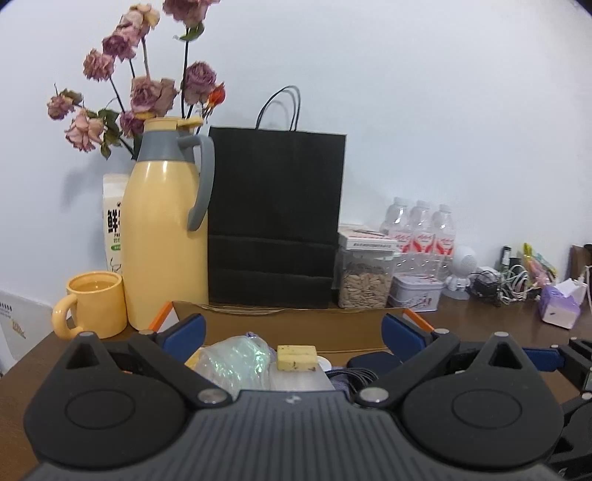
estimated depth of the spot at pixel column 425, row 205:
596 millimetres
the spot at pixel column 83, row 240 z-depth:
580 millimetres
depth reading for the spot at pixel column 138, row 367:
80 millimetres
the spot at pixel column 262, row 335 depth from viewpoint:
356 millimetres
